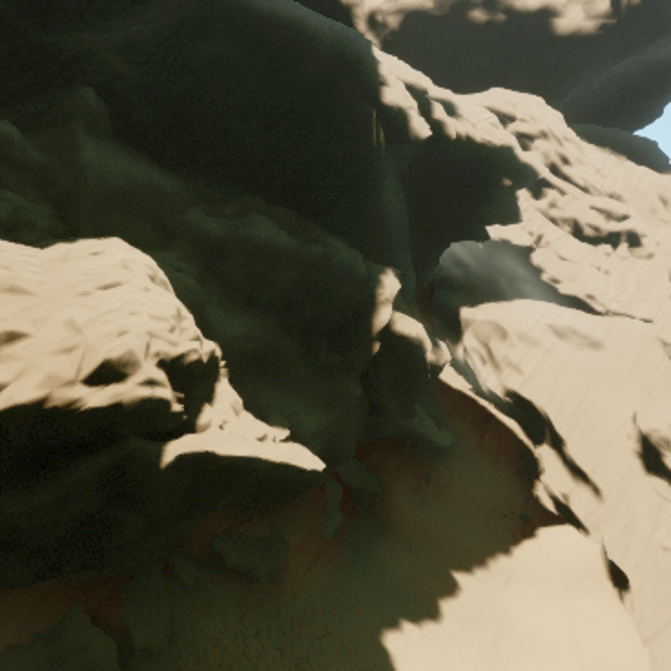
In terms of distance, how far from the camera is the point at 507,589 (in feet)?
114

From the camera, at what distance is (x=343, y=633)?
25.5 metres

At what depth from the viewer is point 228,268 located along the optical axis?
23.5 m

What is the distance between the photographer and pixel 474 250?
5627cm

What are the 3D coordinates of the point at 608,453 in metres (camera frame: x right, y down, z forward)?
(18.42, 7.91, 41.35)

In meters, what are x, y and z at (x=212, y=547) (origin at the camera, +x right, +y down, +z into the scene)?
(-5.10, 8.66, 23.95)

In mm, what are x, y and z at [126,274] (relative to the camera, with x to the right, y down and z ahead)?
(-5876, -1735, 15944)

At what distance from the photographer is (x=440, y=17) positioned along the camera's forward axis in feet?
252

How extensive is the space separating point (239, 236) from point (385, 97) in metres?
12.9

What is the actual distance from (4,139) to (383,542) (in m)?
26.8

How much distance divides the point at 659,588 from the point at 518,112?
167 ft

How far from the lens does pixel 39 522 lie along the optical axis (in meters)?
13.1

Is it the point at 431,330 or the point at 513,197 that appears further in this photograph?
the point at 431,330

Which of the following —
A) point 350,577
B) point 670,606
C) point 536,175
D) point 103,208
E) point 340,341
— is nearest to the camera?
point 103,208

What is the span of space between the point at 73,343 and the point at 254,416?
771cm

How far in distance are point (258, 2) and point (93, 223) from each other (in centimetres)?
1443

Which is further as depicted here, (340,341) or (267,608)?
(340,341)

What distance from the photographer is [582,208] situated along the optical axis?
61.7 metres

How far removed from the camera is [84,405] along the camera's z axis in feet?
43.1

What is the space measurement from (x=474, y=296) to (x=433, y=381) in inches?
1007

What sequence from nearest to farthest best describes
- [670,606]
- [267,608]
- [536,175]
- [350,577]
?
[267,608]
[350,577]
[670,606]
[536,175]

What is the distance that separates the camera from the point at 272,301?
24479mm

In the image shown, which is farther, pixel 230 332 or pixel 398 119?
pixel 398 119
